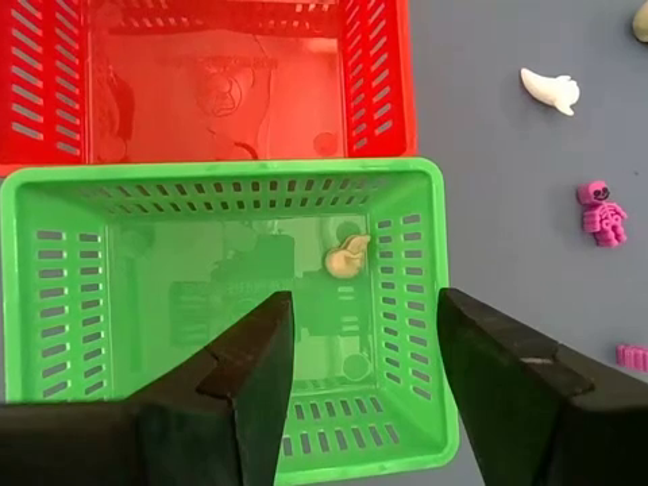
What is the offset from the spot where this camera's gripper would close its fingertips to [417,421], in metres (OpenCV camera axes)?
(0.028, 0.053, 0.067)

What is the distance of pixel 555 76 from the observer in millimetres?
241

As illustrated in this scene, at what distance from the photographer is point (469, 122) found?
0.759ft

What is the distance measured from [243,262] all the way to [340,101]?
93mm

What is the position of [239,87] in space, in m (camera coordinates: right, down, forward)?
(-0.041, -0.076, 0.214)

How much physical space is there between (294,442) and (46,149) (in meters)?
0.151

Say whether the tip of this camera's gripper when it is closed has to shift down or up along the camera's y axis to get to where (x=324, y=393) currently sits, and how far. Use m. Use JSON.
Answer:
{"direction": "down", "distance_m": 0.053}

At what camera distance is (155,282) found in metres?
0.201

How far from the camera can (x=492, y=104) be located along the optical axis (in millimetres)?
234

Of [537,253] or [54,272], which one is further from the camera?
[537,253]

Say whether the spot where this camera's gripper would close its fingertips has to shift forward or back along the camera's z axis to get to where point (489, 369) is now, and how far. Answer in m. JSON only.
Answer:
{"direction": "back", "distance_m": 0.031}

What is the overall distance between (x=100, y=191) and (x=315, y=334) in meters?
0.112

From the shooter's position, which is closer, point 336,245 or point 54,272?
point 54,272

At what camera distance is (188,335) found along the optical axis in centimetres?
20.2

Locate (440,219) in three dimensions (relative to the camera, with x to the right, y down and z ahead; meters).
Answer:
(0.044, -0.009, 0.164)

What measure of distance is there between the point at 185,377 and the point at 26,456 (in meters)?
0.029

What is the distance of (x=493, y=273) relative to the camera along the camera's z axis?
228 millimetres

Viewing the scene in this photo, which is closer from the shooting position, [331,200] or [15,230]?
[15,230]

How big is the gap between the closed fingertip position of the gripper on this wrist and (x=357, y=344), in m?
0.108

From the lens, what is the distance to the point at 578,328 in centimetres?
23.2

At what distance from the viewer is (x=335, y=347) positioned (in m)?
0.211

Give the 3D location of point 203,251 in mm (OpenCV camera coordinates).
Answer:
(-57, 4, 205)

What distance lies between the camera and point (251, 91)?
214mm

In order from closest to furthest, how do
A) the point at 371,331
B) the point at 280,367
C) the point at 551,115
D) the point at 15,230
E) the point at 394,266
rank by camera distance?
the point at 280,367, the point at 15,230, the point at 394,266, the point at 371,331, the point at 551,115

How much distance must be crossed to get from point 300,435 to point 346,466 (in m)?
0.027

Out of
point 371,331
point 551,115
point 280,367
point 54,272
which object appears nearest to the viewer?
point 280,367

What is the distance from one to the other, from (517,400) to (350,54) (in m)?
0.186
